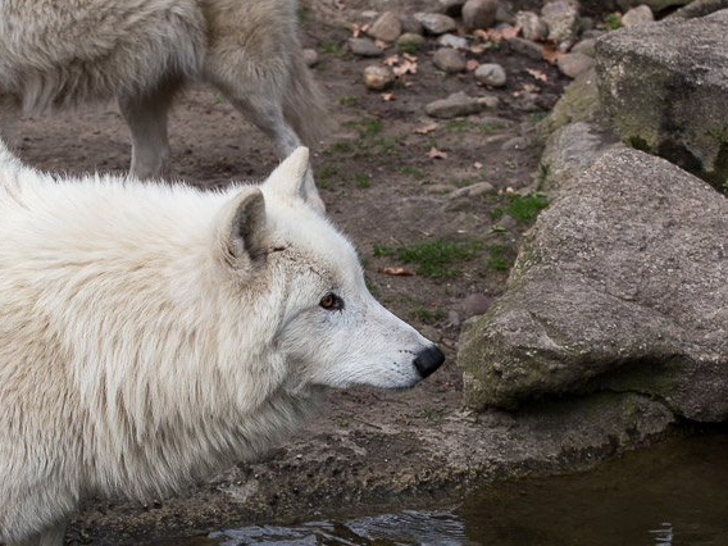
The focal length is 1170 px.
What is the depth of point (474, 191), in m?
7.766
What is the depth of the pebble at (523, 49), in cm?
1026.6
